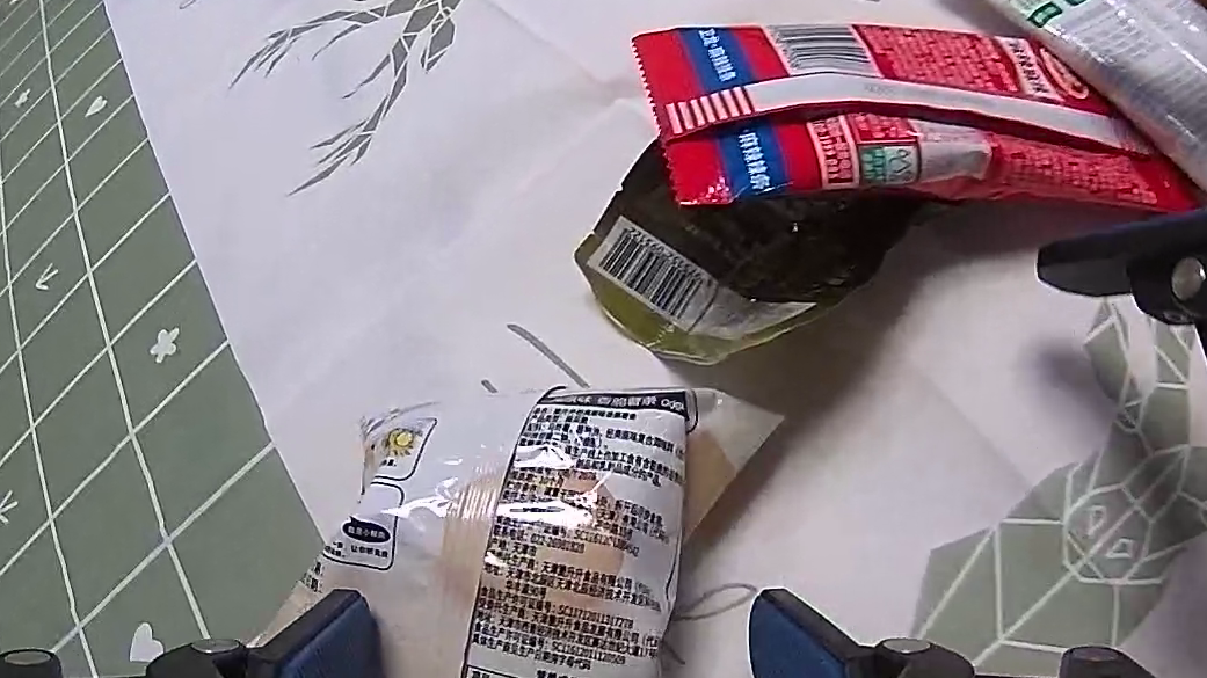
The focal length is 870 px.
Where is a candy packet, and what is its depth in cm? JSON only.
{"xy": [513, 536], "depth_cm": 15.2}
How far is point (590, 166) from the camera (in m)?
0.237
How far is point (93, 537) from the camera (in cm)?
25.6
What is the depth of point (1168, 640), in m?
0.140
